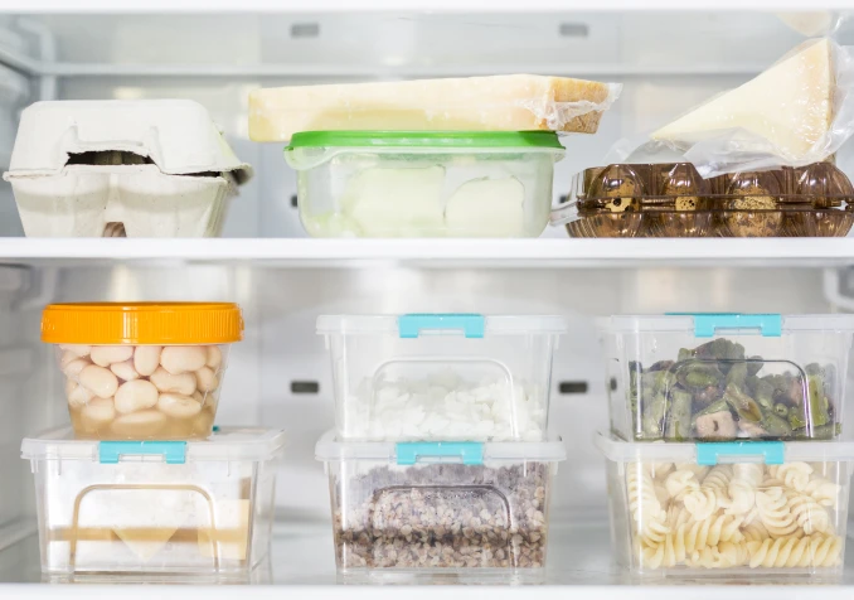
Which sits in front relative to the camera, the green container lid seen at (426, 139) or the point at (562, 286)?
green container lid seen at (426, 139)
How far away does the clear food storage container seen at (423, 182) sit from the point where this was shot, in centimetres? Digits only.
73.9
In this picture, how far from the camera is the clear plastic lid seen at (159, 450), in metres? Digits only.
0.732
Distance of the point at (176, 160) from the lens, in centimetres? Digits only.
74.9
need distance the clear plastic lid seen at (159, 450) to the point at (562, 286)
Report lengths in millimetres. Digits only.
275
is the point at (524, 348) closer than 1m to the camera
Yes
